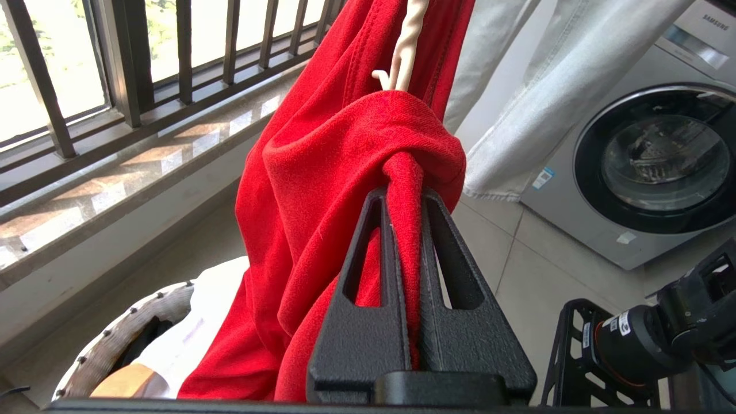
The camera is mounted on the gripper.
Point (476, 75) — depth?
69.0 centimeters
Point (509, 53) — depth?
77.1 centimeters
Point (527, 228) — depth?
149.7 centimeters
